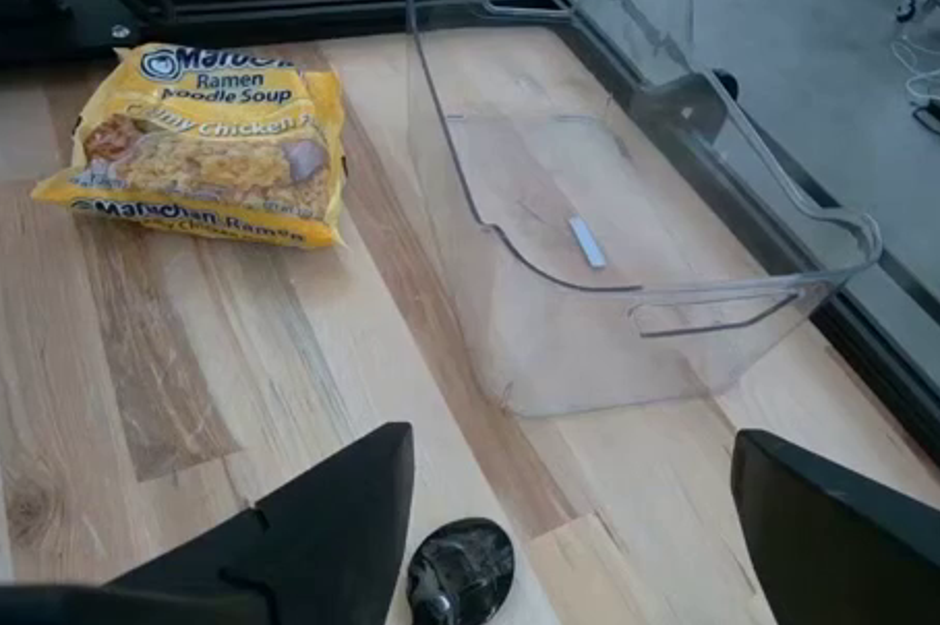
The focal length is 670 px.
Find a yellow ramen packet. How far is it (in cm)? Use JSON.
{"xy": [208, 154], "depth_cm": 32.0}
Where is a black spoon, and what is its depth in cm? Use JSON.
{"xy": [460, 568], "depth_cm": 26.3}
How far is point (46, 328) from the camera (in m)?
0.298
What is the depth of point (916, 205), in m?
2.191
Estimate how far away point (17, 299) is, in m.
0.303
